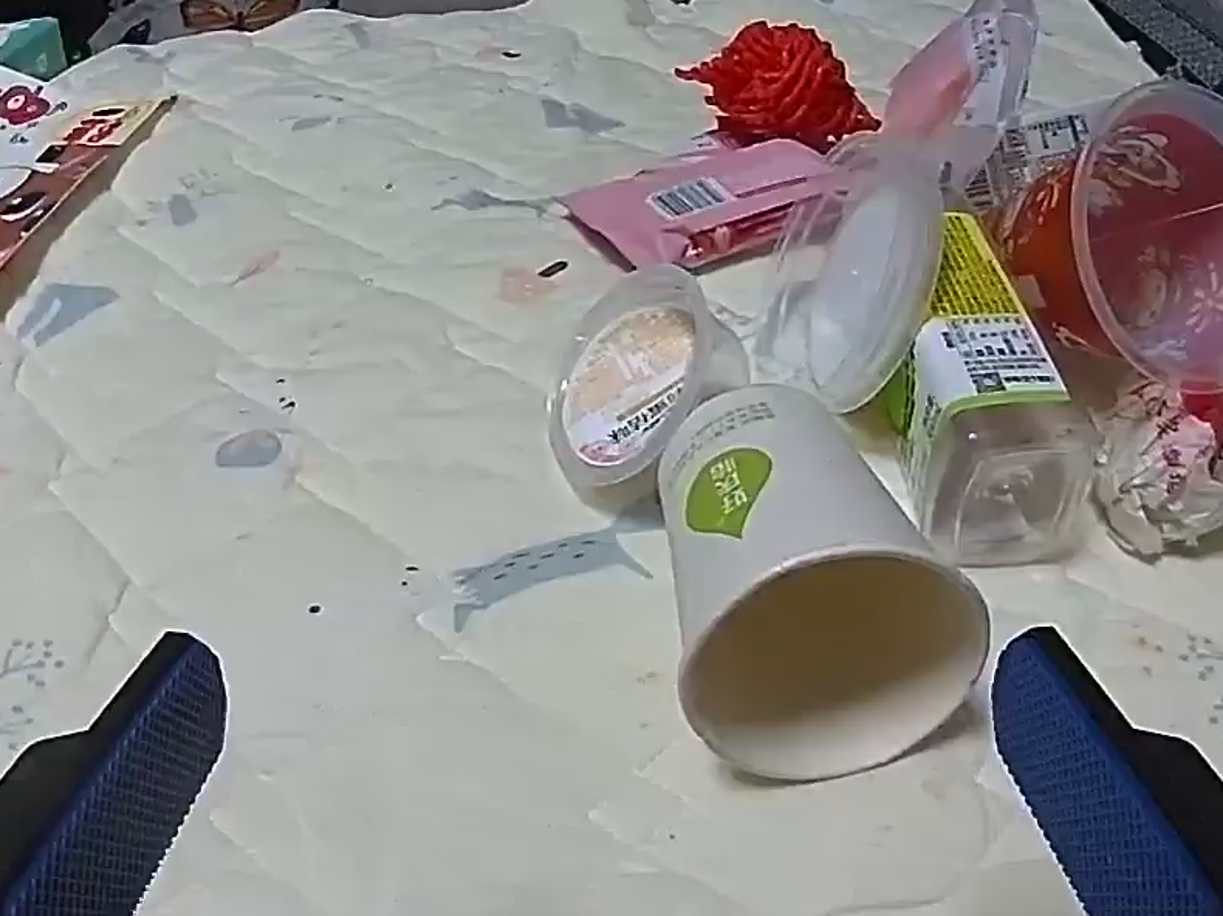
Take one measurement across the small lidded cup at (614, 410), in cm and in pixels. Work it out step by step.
Actual span ≈ 6.9 cm
Edge pixels: (562, 475), (705, 299)
Apparent span = √((705 - 562)² + (475 - 299)²) = 227 px
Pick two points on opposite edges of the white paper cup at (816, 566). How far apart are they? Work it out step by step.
Actual span ≈ 5.8 cm
Edge pixels: (678, 681), (894, 502)
Apparent span = √((894 - 678)² + (681 - 502)²) = 281 px
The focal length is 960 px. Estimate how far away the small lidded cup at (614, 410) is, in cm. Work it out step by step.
Depth = focal length × actual span / apparent span = 960 × 6.9 / 227 = 29.2 cm
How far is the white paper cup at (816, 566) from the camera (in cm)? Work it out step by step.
Depth = focal length × actual span / apparent span = 960 × 5.8 / 281 = 19.8 cm
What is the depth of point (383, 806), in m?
0.208
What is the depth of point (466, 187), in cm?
43.9
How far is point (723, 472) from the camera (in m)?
0.216
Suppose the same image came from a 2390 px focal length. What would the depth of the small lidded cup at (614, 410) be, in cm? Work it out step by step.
Depth = focal length × actual span / apparent span = 2390 × 6.9 / 227 = 72.6 cm
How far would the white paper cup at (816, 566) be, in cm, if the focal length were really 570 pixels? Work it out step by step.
Depth = focal length × actual span / apparent span = 570 × 5.8 / 281 = 11.8 cm
